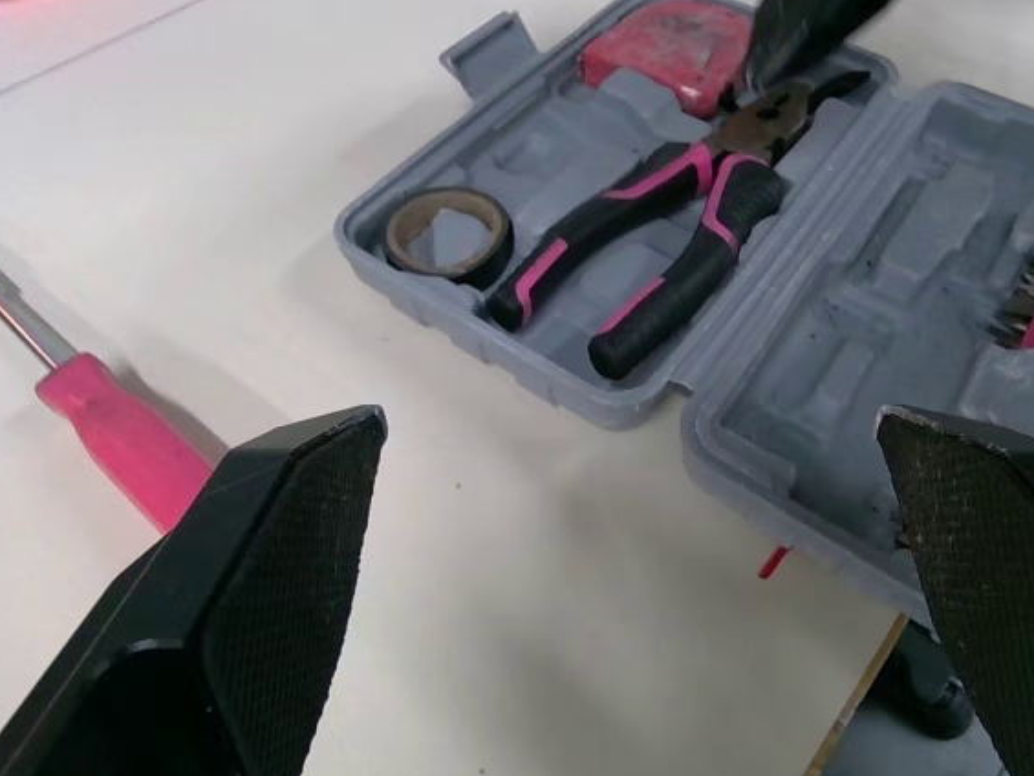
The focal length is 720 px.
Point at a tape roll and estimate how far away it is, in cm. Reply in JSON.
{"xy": [482, 269], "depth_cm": 22.8}
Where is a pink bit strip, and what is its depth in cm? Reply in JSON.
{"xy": [698, 156], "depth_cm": 24.7}
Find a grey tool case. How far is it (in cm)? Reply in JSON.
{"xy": [855, 306], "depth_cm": 21.8}
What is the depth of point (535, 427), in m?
0.201
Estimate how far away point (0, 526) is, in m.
0.182
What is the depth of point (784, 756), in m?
0.154
